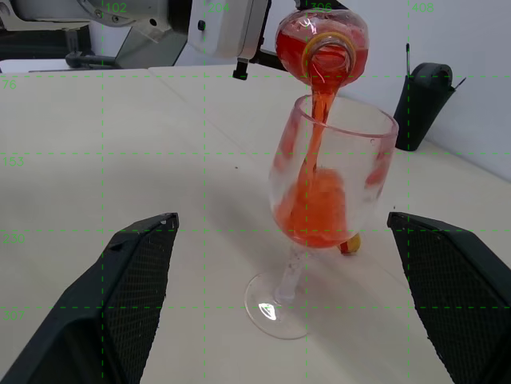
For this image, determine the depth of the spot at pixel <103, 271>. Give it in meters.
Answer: 0.066 meters
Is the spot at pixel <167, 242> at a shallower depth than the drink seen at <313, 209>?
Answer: yes
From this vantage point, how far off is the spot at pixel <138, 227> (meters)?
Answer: 0.085 meters
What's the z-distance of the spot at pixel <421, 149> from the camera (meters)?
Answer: 0.587 meters
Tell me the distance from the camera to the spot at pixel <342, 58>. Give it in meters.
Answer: 0.189 meters
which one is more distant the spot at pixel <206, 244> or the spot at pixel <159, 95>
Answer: the spot at pixel <159, 95>
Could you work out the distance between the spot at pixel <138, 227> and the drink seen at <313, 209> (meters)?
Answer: 0.124 meters
